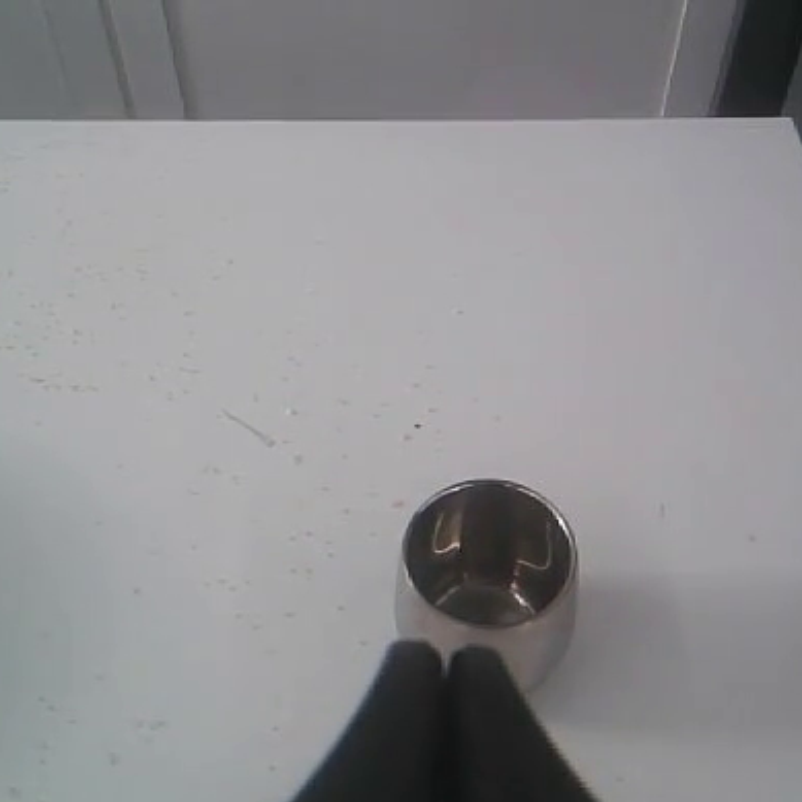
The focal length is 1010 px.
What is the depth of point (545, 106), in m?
0.943
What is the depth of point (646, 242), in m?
0.606
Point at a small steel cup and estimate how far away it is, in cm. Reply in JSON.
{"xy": [485, 576], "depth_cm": 44.3}
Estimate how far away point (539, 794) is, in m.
0.084
